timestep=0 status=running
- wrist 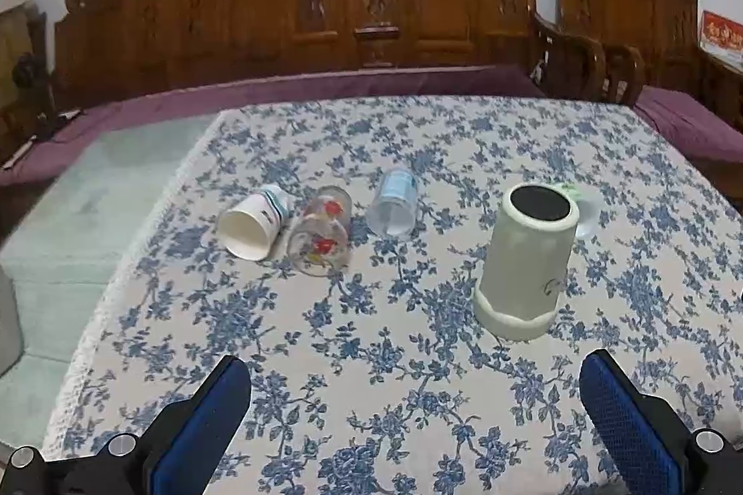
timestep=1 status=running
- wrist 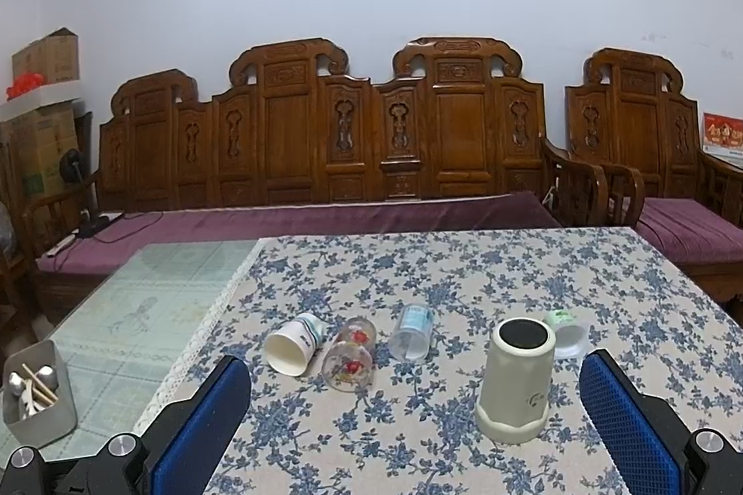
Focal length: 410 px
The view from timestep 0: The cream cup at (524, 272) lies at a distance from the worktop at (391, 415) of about 168 millimetres.
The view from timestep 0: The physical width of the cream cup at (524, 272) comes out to 76 millimetres.
